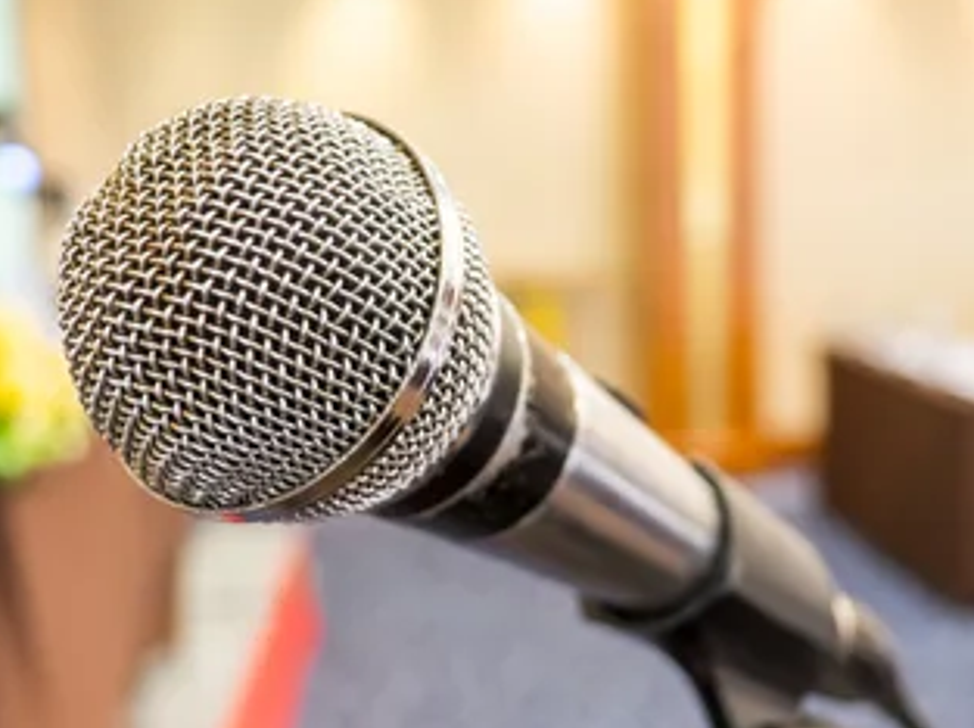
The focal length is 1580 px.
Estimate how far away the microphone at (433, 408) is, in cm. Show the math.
Opposite edges: (78, 397), (875, 626)
Physical span across the line of sight ≈ 24.0 cm
Span in pixels = √((875 - 78)² + (626 - 397)²) = 829 px
Depth = focal length × physical span / span in pixels = 1580 × 24.0 / 829 = 45.7 cm
